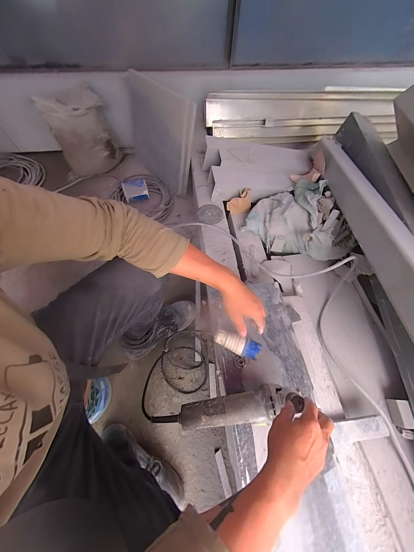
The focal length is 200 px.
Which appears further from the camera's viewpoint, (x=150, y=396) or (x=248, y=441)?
(x=150, y=396)

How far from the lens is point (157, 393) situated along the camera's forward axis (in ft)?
2.290

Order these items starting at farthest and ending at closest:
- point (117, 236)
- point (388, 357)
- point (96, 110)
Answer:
point (96, 110)
point (388, 357)
point (117, 236)

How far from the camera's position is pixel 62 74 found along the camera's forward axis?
87.6cm

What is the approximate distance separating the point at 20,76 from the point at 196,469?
171.8 cm

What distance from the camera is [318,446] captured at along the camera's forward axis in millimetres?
293

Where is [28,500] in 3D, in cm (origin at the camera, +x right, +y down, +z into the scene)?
(-25.3, 31.7, 27.8)

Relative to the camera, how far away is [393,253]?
47.1cm

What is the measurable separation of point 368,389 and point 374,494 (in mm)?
223

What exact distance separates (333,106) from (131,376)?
5.006ft

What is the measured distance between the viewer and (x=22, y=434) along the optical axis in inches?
8.06

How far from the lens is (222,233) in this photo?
76.9 cm

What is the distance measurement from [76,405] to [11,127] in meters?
1.492

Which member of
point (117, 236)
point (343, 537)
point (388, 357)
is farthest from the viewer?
point (388, 357)

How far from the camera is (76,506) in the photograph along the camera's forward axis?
29.0 centimetres

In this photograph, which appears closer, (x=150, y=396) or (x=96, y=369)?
(x=96, y=369)

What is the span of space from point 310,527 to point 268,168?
3.476 ft

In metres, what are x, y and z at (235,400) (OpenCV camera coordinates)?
(0.061, 0.265, 0.418)

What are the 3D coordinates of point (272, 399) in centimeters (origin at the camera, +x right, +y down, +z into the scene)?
(13.4, 25.4, 40.3)

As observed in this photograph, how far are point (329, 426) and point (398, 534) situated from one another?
41.5 centimetres

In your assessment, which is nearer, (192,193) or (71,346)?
(71,346)

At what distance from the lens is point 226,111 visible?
1.022 m

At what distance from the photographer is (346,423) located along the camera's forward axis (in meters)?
0.478
